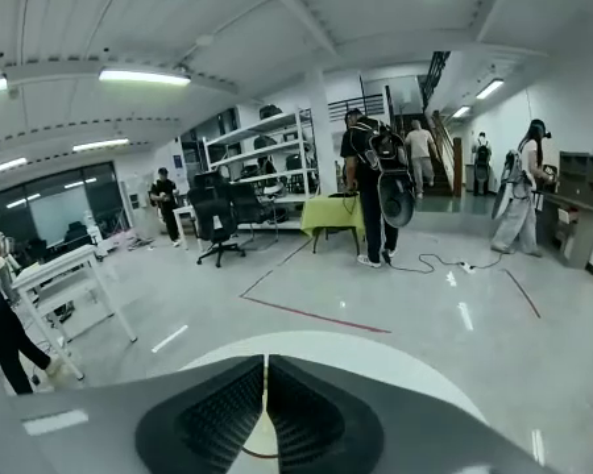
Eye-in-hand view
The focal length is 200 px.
<question>Which has more distance from the camera: point (150,208) or the yellow-covered table near (335,211)?</question>
<answer>Point (150,208).</answer>
<question>Which has more distance from the camera: point (282,248) or point (334,231)?</question>
<answer>Point (334,231).</answer>
<question>Which has more distance from the camera: point (103,346) or point (228,233)?</question>
<answer>Point (228,233).</answer>
<question>Which has more distance from the camera: point (139,320) or point (135,181)?</question>
<answer>Point (135,181).</answer>
